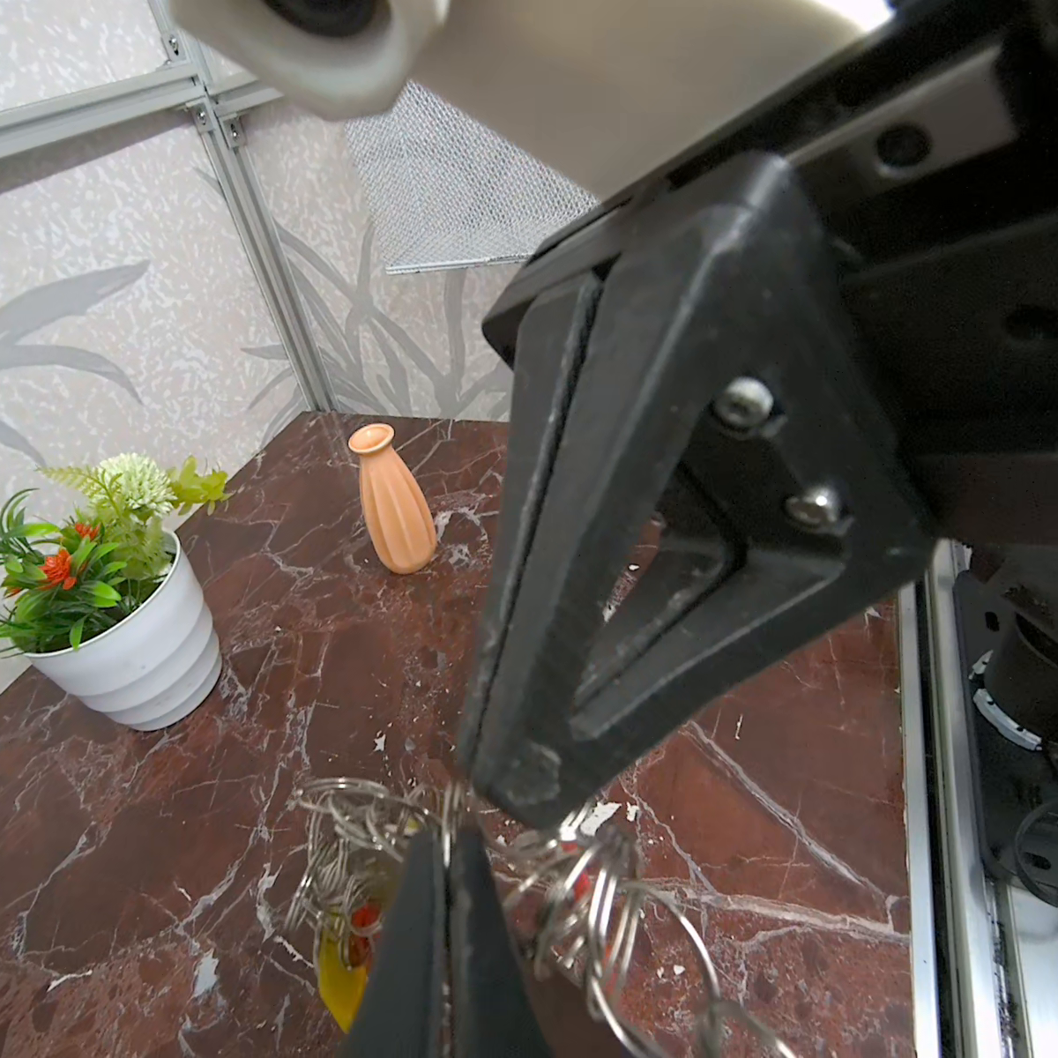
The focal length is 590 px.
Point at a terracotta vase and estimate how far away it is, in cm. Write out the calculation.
Pixel: (394, 504)
Opposite edges: (367, 425), (416, 570)
Size in pixels = sqrt((416 - 367)^2 + (570 - 425)^2) = 153 px
Real size ≈ 13.0 cm
Distance = focal length * real size / size in pixels = 590 * 13.0 / 153 = 50.1 cm
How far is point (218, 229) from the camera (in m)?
0.74
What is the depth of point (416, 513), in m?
0.52
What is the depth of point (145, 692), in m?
0.45
